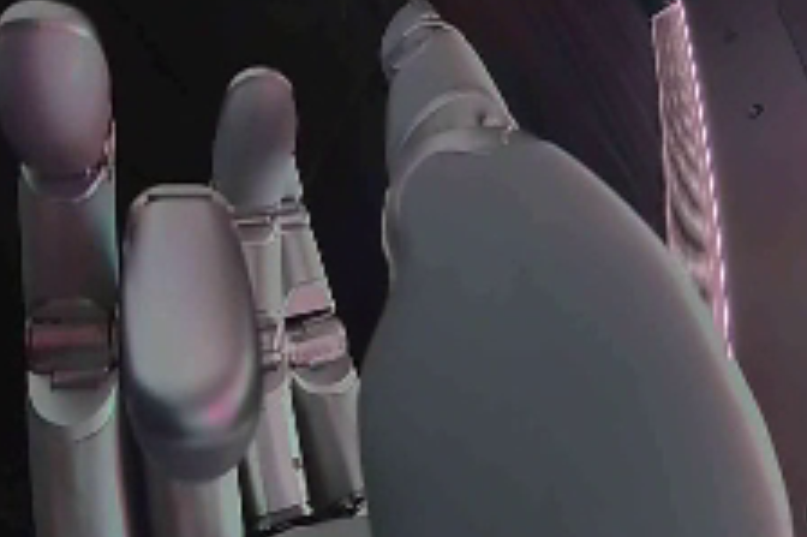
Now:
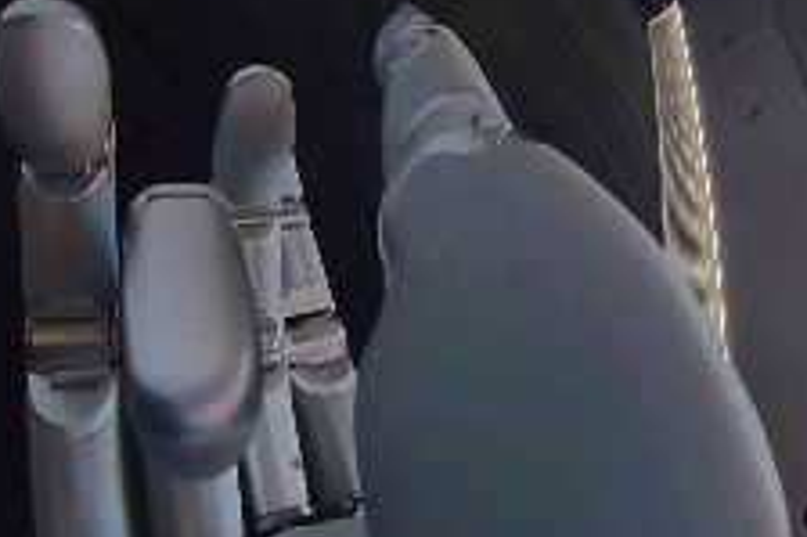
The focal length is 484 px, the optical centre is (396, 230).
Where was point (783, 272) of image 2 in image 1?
[786, 268]
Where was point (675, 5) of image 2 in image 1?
[678, 1]
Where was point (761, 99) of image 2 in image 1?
[765, 95]
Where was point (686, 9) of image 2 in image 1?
[689, 4]
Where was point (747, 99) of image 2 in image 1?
[750, 95]
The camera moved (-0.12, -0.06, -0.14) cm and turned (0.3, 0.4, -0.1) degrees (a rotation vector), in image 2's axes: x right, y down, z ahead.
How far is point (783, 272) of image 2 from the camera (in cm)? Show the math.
Match in image 1: (786, 268)
Lens distortion: too large to triangulate
Depth by eye ≈ 125.9 cm
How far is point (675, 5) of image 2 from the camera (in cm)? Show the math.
Match in image 1: (678, 1)
Lens distortion: too large to triangulate
Depth by eye ≈ 240.9 cm
